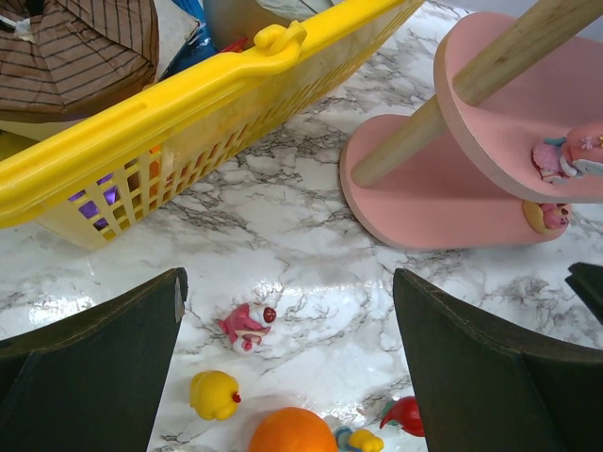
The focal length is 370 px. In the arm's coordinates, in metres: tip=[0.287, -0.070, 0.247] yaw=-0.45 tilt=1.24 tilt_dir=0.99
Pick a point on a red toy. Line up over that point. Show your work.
Red toy: at (400, 413)
Going straight down, the gripper lands at: (209, 325)
Error right in the picture ≈ 0.187 m
Error up in the picture ≈ -0.082 m
Picture right, in the arm's axes = (cos(yaw), sin(yaw)) = (cos(-0.45), sin(-0.45)) = (0.900, -0.435)
Picture up, in the arm's axes = (-sin(yaw), cos(yaw)) = (0.435, 0.900)
Move = error right · picture right + error up · picture up = 0.187 · (0.900, -0.435) + (-0.082) · (0.435, 0.900) = (0.133, -0.155) m
Target = tip + move = (0.287, -0.070) + (0.133, -0.155) = (0.420, -0.225) m
Distance to move = √(0.133² + (-0.155)²) = 0.204 m
Already lined up (within 0.02 m)? 0.204 ≥ 0.02, so no
